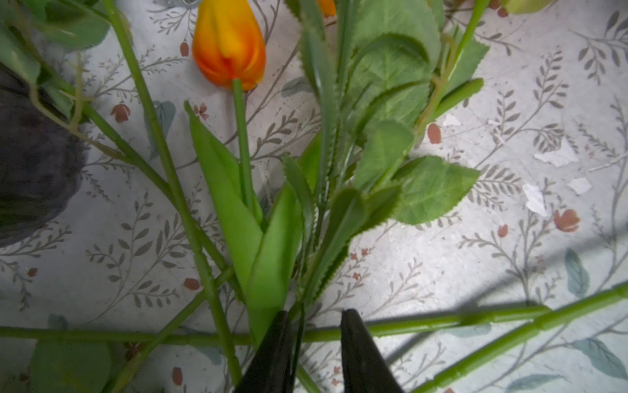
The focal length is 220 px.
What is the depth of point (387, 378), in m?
0.061
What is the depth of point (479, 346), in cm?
11.4
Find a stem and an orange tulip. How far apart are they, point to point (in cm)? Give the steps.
Stem: pixel (210, 290), depth ≈ 11.2 cm
Orange tulip: pixel (227, 45), depth ≈ 10.3 cm
Difference across the image ≈ 11.1 cm
Depth difference = 11.2 - 10.3 = 0.9 cm
Straight-line distance = √(difference across the image² + depth difference²) = √(11.1² + 0.9²) = 11.1 cm
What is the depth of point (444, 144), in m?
0.119
